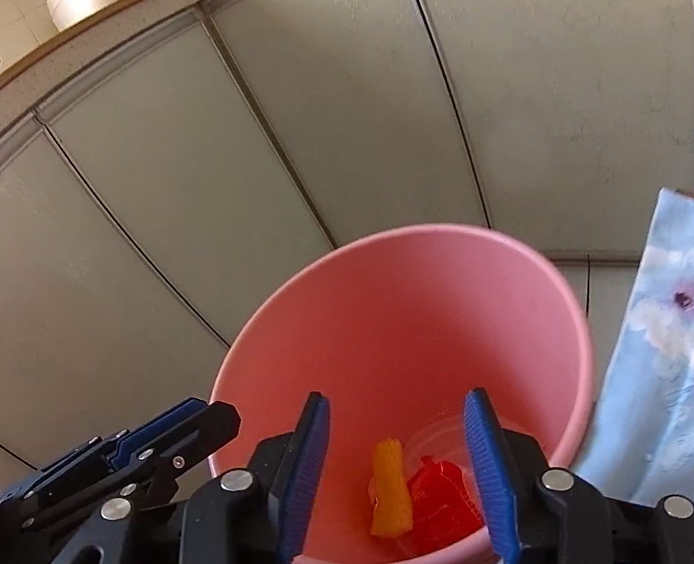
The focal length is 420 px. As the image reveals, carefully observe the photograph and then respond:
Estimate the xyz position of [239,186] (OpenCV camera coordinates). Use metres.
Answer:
(-0.203, -0.179, 0.756)

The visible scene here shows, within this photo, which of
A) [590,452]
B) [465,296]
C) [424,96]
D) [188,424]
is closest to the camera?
[590,452]

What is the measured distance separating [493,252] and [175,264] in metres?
0.54

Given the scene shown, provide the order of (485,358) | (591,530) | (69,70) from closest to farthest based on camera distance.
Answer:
(591,530) → (485,358) → (69,70)

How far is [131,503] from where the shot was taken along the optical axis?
0.228 feet

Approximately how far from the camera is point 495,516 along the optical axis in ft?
0.25

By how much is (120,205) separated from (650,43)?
789 millimetres

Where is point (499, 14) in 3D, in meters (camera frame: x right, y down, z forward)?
(0.201, -0.377, 0.470)

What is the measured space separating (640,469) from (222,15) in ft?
2.73

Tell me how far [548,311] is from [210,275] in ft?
1.97

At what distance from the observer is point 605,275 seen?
71.6 cm

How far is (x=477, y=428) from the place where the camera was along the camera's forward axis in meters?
0.10

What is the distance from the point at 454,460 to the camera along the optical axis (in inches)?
13.12

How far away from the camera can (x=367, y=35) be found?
577 millimetres

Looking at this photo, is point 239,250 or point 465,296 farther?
point 239,250

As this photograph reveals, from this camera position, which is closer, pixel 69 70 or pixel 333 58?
pixel 69 70

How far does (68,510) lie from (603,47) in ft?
2.24

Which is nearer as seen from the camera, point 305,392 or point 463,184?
point 305,392

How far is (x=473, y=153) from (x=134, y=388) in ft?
2.20

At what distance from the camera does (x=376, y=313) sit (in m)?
0.33

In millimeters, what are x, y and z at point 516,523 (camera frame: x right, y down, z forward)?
(31, 46, 66)

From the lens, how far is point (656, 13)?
1.156 ft

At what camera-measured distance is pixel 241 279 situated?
30.18 inches
